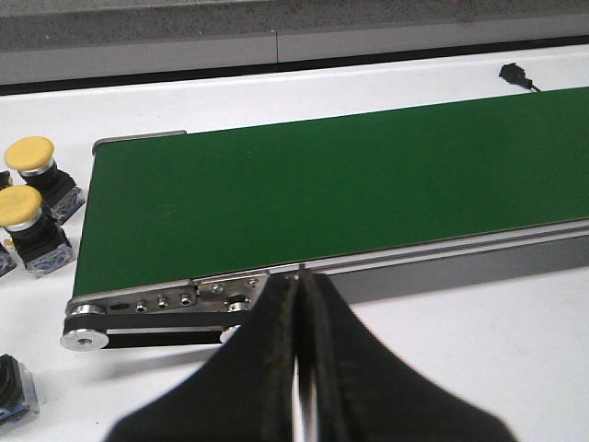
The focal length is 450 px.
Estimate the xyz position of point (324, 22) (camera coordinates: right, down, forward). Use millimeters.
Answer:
(35, -212, 541)

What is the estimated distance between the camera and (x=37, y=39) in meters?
0.506

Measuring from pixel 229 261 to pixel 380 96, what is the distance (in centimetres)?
33.0

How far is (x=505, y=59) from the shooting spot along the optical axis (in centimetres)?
60.5

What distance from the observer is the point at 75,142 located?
1.621 feet

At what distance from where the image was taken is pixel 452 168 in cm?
37.1

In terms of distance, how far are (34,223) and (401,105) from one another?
1.316 feet

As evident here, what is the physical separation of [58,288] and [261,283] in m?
0.184

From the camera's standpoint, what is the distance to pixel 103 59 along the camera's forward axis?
54.2cm

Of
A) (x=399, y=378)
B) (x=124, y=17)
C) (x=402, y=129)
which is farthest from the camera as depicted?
(x=124, y=17)

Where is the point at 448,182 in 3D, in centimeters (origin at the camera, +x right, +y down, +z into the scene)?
(12.2, -1.4, 36.1)

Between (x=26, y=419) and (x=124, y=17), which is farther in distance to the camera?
(x=124, y=17)

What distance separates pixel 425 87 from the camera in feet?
1.848

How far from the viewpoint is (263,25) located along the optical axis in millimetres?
534

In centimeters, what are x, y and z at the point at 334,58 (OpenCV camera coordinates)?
(5.1, -18.6, 59.2)

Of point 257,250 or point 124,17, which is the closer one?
point 257,250

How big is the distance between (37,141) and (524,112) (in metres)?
0.430

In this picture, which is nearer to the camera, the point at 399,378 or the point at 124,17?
the point at 399,378

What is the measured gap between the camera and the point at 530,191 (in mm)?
354

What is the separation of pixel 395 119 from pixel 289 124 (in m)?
0.097

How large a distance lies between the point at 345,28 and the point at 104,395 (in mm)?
461

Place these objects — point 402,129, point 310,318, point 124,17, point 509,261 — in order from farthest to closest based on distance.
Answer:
point 124,17 → point 402,129 → point 509,261 → point 310,318

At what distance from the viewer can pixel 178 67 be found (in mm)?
569
